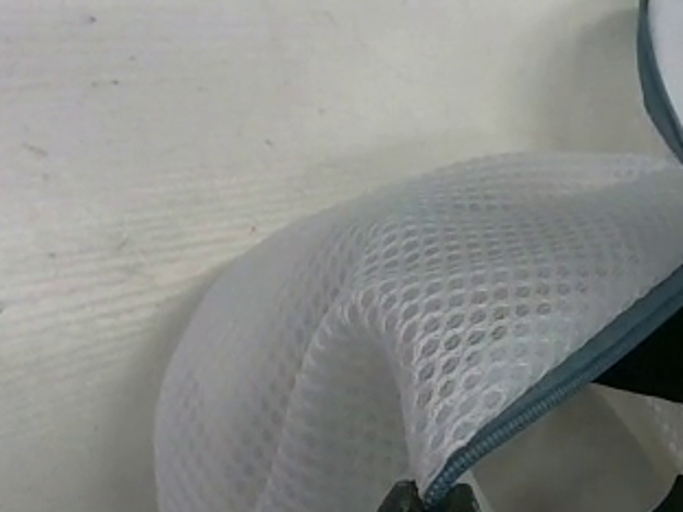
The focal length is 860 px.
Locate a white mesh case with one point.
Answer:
(327, 348)

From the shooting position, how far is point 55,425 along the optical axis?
226 millimetres

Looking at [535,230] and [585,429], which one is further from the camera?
[585,429]

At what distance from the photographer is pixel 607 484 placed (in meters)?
0.295

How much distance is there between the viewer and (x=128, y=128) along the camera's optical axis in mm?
251

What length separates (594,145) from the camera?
32.8 centimetres

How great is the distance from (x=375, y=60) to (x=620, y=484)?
173 millimetres

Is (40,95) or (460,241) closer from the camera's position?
(460,241)

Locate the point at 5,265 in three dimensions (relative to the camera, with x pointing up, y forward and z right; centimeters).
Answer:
(-0.3, 23.0, -8.2)

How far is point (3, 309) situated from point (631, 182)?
158 millimetres

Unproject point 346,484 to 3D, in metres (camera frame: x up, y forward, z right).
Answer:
(-0.047, 0.173, 0.001)

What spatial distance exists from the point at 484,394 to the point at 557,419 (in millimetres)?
160

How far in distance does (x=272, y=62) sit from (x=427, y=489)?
0.172 m

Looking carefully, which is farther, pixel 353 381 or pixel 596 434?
pixel 596 434

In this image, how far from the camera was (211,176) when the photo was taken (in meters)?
0.259

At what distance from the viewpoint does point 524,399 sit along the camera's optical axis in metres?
0.142

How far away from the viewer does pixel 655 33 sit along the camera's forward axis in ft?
1.163

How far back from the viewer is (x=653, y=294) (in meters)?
0.158
